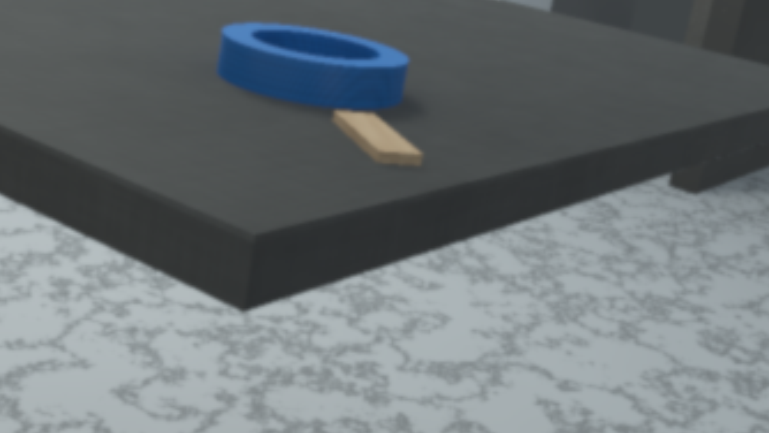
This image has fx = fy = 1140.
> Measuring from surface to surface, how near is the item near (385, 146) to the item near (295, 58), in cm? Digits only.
3.0
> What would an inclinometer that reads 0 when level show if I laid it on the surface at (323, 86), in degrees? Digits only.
90
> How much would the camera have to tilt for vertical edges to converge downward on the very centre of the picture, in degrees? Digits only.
72
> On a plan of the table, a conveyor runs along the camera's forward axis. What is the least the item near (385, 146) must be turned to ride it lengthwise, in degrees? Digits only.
23
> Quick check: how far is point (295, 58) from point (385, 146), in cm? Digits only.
10.2
